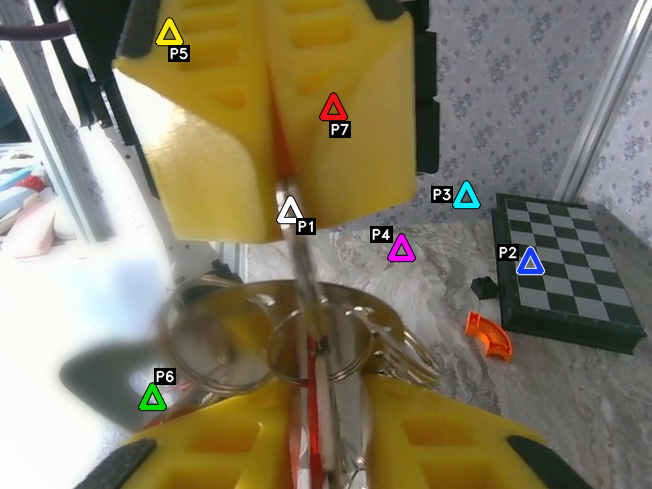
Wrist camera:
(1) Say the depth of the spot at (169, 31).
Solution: 71 mm
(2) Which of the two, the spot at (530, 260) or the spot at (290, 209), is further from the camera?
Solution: the spot at (530, 260)
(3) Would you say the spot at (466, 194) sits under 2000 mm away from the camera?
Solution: yep
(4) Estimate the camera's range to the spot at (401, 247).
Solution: 767 mm
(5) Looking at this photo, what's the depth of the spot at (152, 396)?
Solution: 511 mm
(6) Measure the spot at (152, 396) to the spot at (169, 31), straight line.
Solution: 537 mm
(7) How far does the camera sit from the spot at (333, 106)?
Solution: 54 mm
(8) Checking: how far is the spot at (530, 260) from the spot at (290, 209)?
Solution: 711 mm
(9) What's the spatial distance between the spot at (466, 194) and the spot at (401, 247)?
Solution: 225 mm
